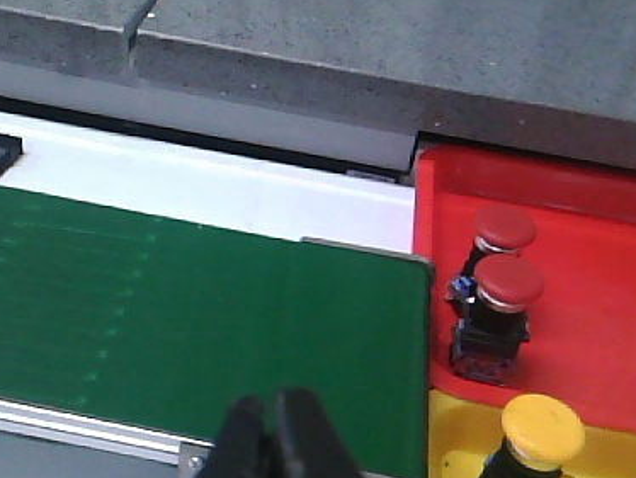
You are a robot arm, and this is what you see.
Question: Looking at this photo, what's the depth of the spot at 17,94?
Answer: 66.1 centimetres

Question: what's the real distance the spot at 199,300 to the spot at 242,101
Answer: 23.6 centimetres

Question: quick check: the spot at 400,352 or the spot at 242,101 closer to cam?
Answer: The spot at 400,352

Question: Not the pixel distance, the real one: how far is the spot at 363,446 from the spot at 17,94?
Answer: 43.7 centimetres

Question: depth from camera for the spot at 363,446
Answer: 38.1 centimetres

